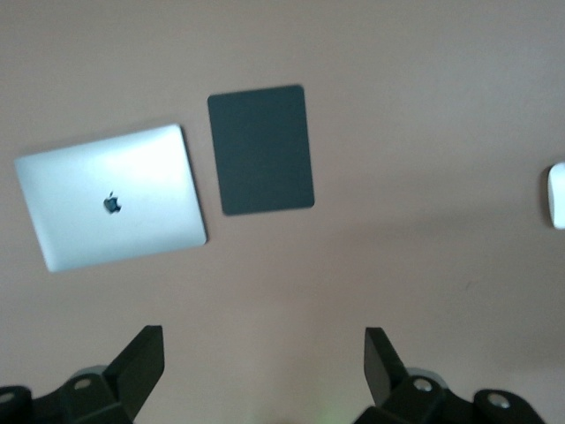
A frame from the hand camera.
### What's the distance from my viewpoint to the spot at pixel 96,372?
Roughly 114 millimetres from the viewpoint.

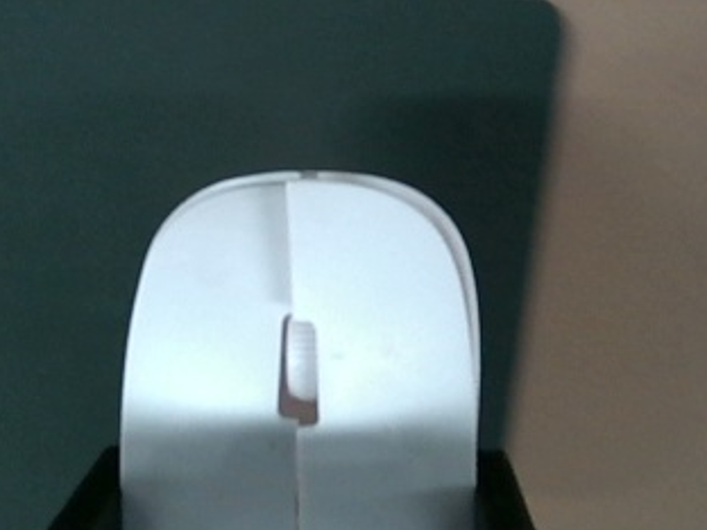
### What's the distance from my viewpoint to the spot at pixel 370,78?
Roughly 211 millimetres from the viewpoint.

